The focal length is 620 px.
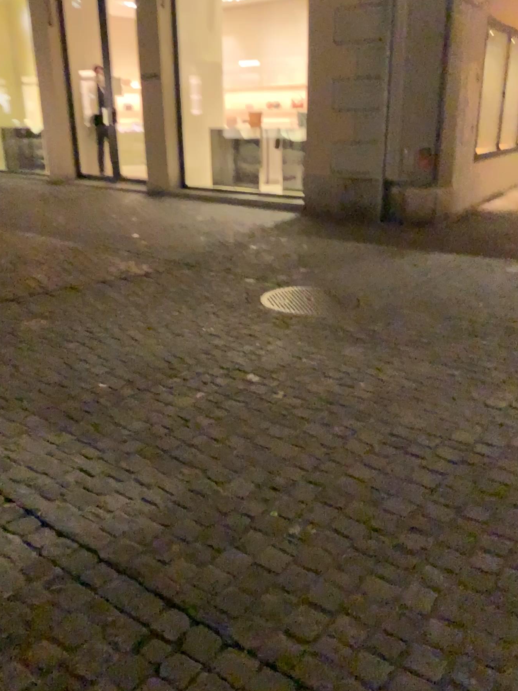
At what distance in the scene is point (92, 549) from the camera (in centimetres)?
193

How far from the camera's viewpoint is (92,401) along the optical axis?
9.51 ft

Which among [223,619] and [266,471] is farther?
[266,471]

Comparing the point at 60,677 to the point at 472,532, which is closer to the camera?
the point at 60,677

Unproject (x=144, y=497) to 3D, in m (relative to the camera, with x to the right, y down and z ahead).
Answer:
(-0.41, 0.54, 2.19)

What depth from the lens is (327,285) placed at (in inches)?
193

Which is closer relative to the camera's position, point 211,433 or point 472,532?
point 472,532

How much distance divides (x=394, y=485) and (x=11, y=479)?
1418mm

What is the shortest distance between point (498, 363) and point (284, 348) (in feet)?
3.86

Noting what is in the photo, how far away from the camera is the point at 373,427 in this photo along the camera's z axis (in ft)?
8.67

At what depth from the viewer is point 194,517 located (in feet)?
6.83

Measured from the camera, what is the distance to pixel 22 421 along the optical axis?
8.94 feet

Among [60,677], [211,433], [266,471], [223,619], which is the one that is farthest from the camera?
[211,433]

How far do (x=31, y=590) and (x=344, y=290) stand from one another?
3447 millimetres

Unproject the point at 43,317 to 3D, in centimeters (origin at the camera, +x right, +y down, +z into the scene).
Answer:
(-142, -19, 407)

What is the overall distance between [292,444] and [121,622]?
3.42ft

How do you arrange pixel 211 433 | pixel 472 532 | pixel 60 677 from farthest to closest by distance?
pixel 211 433, pixel 472 532, pixel 60 677

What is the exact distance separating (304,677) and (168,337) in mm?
2483

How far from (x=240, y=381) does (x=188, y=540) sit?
1225mm

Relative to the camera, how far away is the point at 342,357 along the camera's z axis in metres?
3.43

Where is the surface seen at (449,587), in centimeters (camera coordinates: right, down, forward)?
(54, 69, 177)

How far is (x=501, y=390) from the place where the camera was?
9.91 feet

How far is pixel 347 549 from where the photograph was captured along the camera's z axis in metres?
1.92
